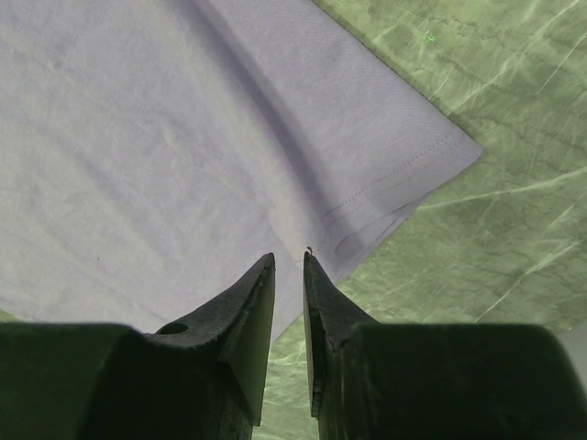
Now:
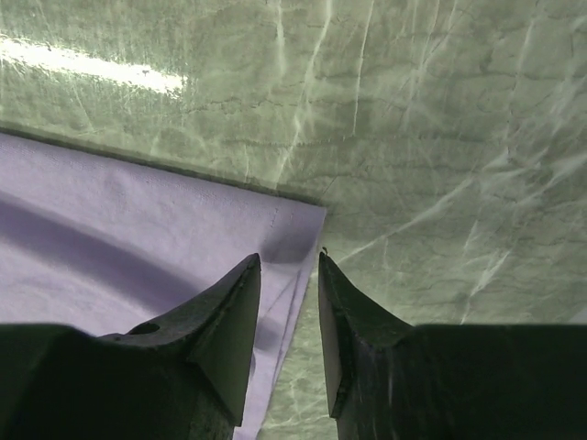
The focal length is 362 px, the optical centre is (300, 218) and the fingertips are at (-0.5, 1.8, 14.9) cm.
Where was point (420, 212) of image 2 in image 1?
[538, 181]
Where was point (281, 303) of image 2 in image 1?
[376, 225]
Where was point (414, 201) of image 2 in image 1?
[540, 169]
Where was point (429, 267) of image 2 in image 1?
[512, 234]
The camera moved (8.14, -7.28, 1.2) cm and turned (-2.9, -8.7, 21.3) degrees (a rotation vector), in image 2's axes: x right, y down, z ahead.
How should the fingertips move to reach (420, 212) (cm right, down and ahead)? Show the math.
In image 1: (538, 181)
Lens distortion: small
Without the rotation = (538, 181) rotated by (2.9, 8.7, -21.3) degrees = (590, 51)
Shift in x = 590 - 420 = 170 px
Pixels from centre = 590 - 300 = 290 px
Depth = (focal length · move right - pixels from centre · move ahead) / shift = (362 · 8.14 - 290 · 1.2) / 170 = (2946.68 - 348) / 170 = 2598.68 / 170 = 15.3 cm
Right of the camera = (x - centre x) · depth / focal length = (420 - 300) · 15.3 / 362 = 5.1 cm
Down from the camera = (y - centre y) · depth / focal length = (212 - 218) · 15.3 / 362 = -0.3 cm
From the fingertips = (right, down, depth) - fingertips = (5.1, -0.3, 15.3) - (-0.5, 1.8, 14.9) = (5.6, -2.1, 0.4) cm
Between the fingers? no
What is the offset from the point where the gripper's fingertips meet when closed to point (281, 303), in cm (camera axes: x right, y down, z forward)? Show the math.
In image 1: (376, 225)
Lens distortion: small
Without the rotation = (376, 225) rotated by (2.9, 8.7, -21.3) degrees = (428, 167)
Shift in x = 428 - 281 = 147 px
Pixels from centre = 428 - 300 = 128 px
Depth = (focal length · move right - pixels from centre · move ahead) / shift = (362 · 8.14 - 128 · 1.2) / 147 = (2946.68 - 153.6) / 147 = 2793.08 / 147 = 19.0 cm
Right of the camera = (x - centre x) · depth / focal length = (281 - 300) · 19.0 / 362 = -1.0 cm
Down from the camera = (y - centre y) · depth / focal length = (303 - 218) · 19.0 / 362 = 4.5 cm
From the fingertips = (right, down, depth) - fingertips = (-1.0, 4.5, 19.0) - (-0.5, 1.8, 14.9) = (-0.5, 2.7, 4.1) cm
Between the fingers? no
